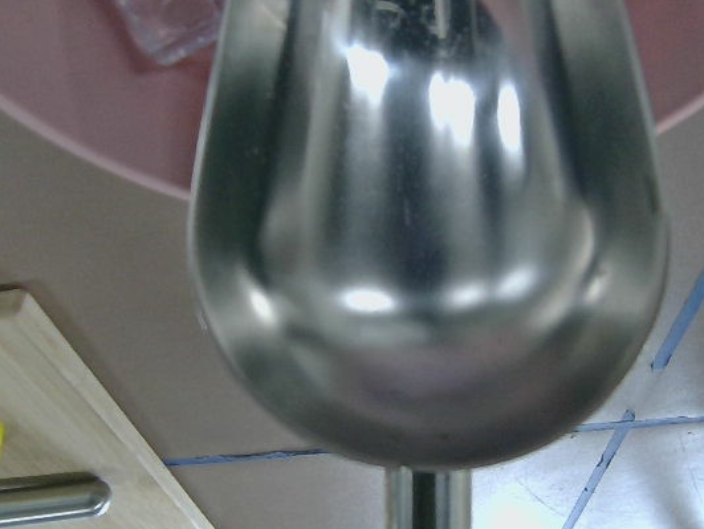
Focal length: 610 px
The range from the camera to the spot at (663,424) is 44.8 cm.
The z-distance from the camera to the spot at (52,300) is 31.1 cm.
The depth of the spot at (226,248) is 15.2 cm.
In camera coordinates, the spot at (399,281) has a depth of 13.4 cm.
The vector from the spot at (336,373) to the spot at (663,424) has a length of 39.9 cm.
